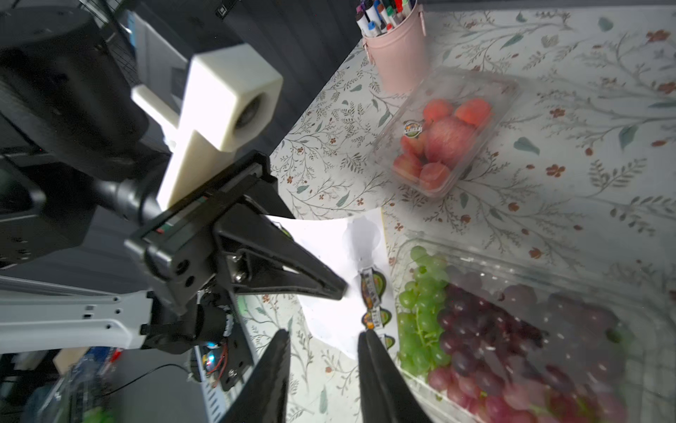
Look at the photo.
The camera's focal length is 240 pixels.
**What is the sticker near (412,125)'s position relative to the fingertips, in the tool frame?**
11.6 centimetres right, 3.6 centimetres up, 28.4 centimetres forward

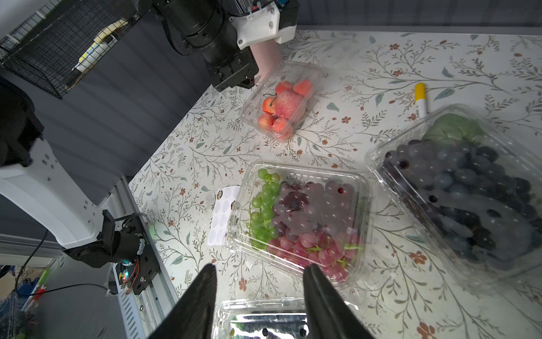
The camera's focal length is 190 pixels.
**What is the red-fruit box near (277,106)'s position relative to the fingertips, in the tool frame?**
2.9 centimetres right, 1.2 centimetres up, 36.4 centimetres forward

